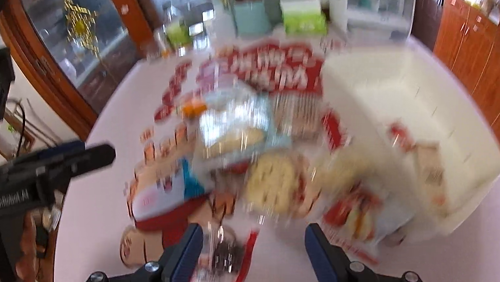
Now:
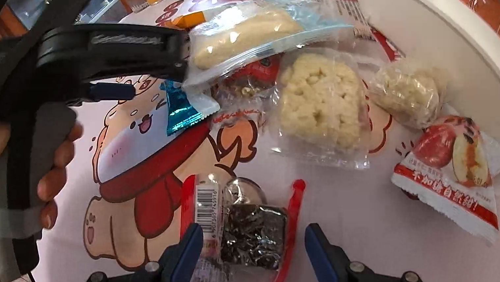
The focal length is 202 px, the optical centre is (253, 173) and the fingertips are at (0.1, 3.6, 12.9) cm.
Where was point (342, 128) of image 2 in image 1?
[277, 205]
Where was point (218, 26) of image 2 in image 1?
[212, 133]
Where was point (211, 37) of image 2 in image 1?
[207, 142]
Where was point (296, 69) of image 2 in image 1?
[258, 166]
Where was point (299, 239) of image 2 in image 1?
[253, 260]
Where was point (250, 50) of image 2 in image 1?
[230, 157]
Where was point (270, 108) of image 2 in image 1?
[242, 188]
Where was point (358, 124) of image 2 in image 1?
[289, 202]
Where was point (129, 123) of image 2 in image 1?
[155, 180]
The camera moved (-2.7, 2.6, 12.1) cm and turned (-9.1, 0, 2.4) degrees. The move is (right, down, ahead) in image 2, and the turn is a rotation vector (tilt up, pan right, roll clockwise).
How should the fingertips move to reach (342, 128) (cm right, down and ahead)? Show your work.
In image 1: (277, 205)
Lens distortion: too large to triangulate
Depth by eye ≈ 11.4 cm
Right of the camera ≈ 5.5 cm
Down from the camera ≈ -2.8 cm
From the fingertips = (right, down, depth) − fingertips = (5.5, -2.8, 11.4) − (0.1, 3.6, 12.9) = (5.4, -6.4, -1.5) cm
Between the fingers? no
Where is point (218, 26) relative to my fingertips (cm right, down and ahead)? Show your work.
In image 1: (212, 133)
Lens distortion: too large to triangulate
Depth by eye ≈ 13.5 cm
Right of the camera ≈ -2.9 cm
Down from the camera ≈ -12.4 cm
From the fingertips = (right, down, depth) − fingertips = (-2.9, -12.4, 13.5) − (0.1, 3.6, 12.9) = (-3.0, -16.0, 0.6) cm
Between the fingers? no
